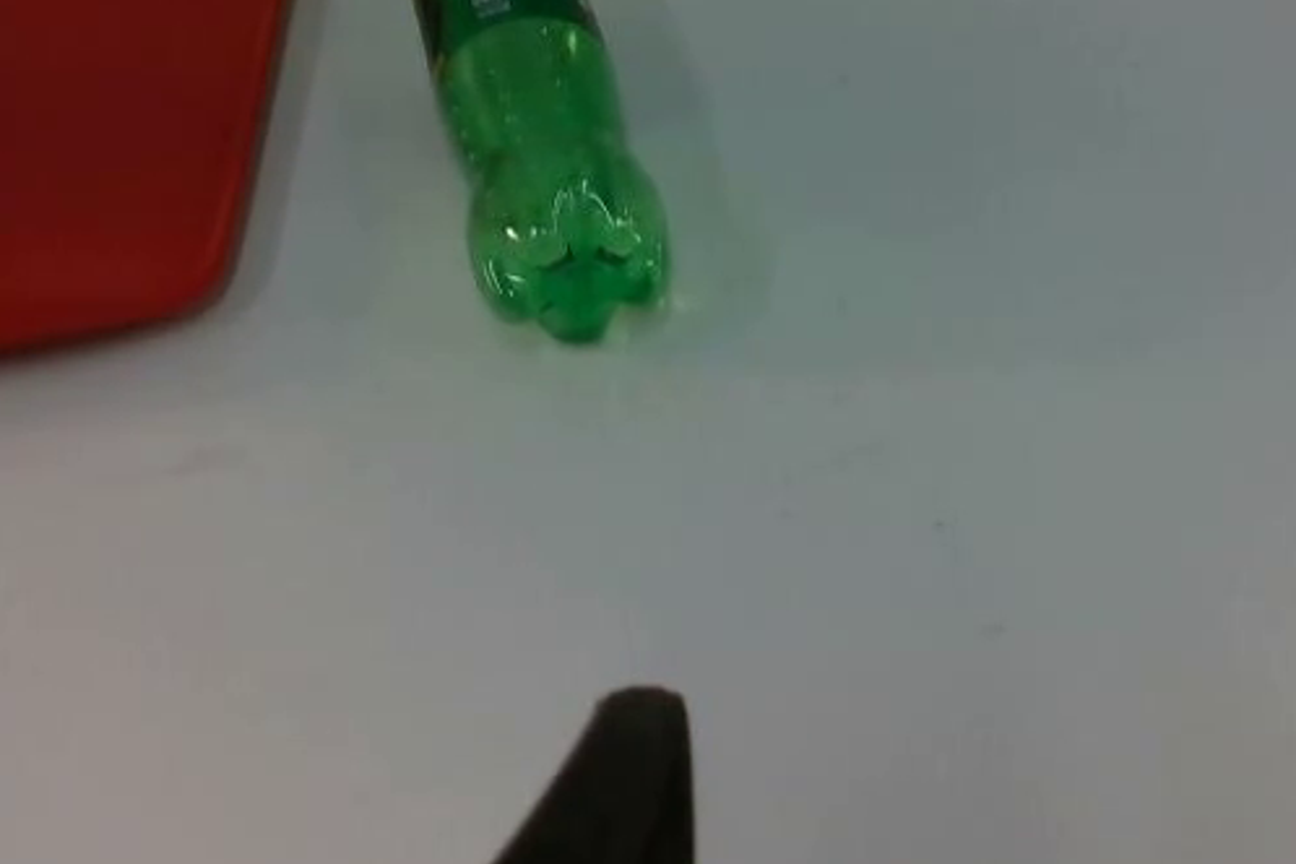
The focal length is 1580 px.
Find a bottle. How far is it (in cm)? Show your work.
Location: (566, 232)
Opposite edges: (443, 111), (606, 57)
Size in pixels = sqrt((606 - 443)^2 + (111 - 57)^2) = 172 px
Physical size ≈ 5.6 cm
Depth = focal length * physical size / size in pixels = 1580 * 5.6 / 172 = 51.4 cm
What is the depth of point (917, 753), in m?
0.414
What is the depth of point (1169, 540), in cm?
45.5
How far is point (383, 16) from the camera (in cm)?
61.0
